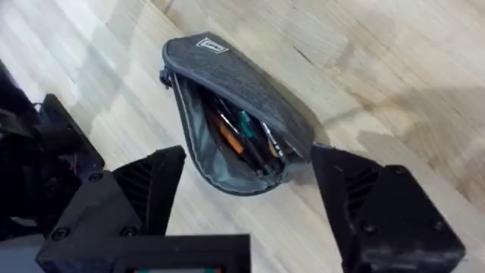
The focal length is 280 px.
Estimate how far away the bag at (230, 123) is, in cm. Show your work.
Physical size ≈ 20.7 cm
Endpoints: (163, 51), (284, 180)
Size in pixels = √((284 − 163)² + (180 − 51)²) = 177 px
Depth = focal length × physical size / size in pixels = 280 × 20.7 / 177 = 32.7 cm
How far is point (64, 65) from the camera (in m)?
0.55
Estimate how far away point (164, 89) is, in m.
0.44
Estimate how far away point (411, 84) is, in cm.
29.2
